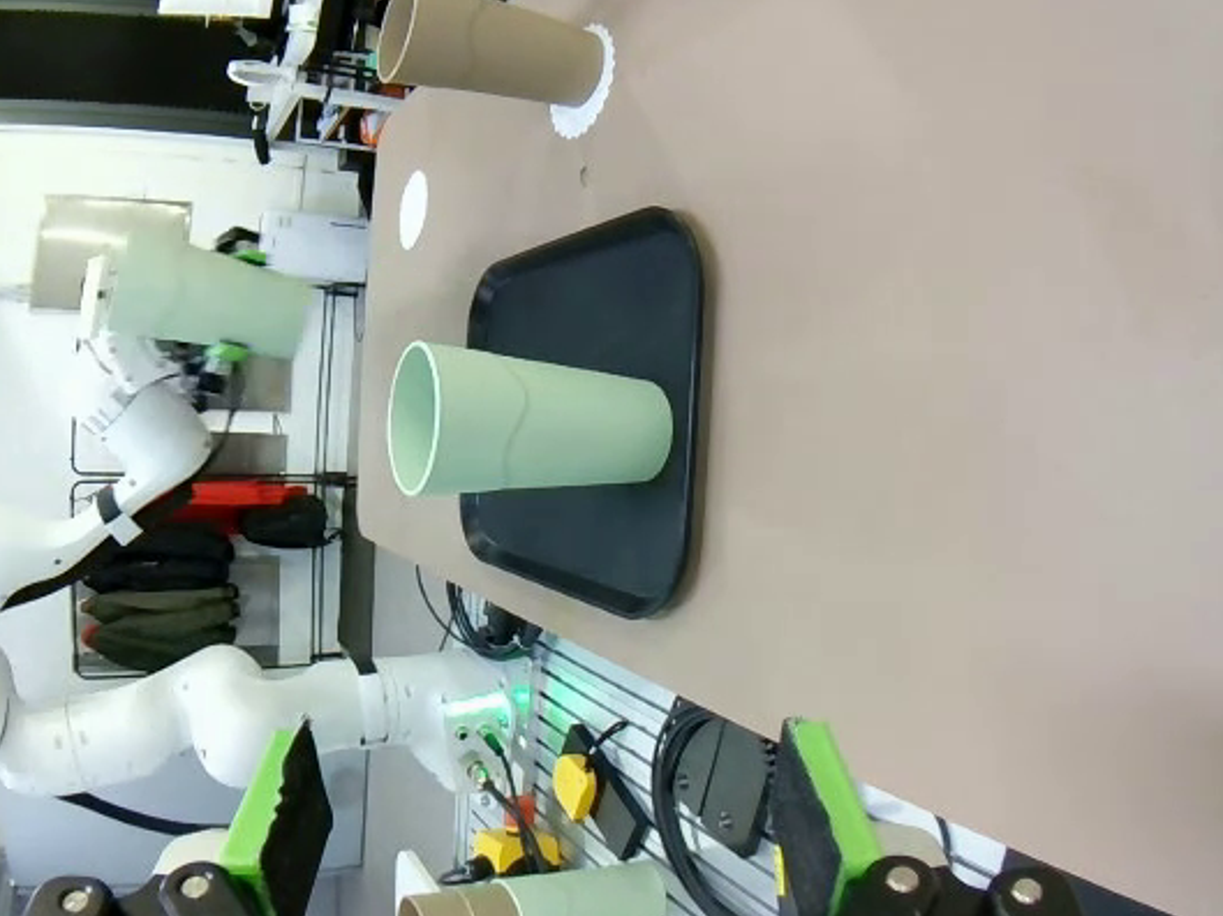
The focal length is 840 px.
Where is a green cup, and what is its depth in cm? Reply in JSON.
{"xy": [475, 419], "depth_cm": 43.9}
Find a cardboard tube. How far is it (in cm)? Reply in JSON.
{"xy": [449, 38], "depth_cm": 51.1}
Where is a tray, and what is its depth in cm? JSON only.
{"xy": [604, 299], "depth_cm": 57.8}
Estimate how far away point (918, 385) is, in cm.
34.7
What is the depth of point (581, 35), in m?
0.568
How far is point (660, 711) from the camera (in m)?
0.763
